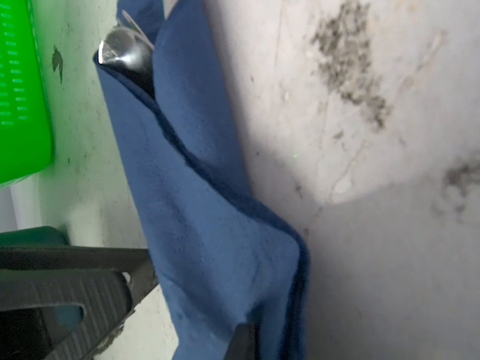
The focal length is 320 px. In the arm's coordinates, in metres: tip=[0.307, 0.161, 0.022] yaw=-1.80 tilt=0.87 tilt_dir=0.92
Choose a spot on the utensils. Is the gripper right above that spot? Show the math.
Utensils: pixel (129, 50)
Going straight down, the gripper lands at: (276, 325)
Gap right in the image ≈ -0.054 m
Gap up in the image ≈ 0.082 m
Image right, in the arm's axes = (cos(yaw), sin(yaw)) = (cos(-1.80), sin(-1.80)) = (-0.227, -0.974)
Image up, in the arm's axes = (-sin(yaw), cos(yaw)) = (0.974, -0.227)
Move = gap right × image right + gap up × image up = -0.054 × (-0.227, -0.974) + 0.082 × (0.974, -0.227) = (0.092, 0.034) m
Goal = tip + move = (0.307, 0.161) + (0.092, 0.034) = (0.399, 0.195) m
Distance to move = √(0.092² + 0.034²) = 0.098 m
Lined up (within 0.02 m)? 0.098 ≥ 0.02, so no
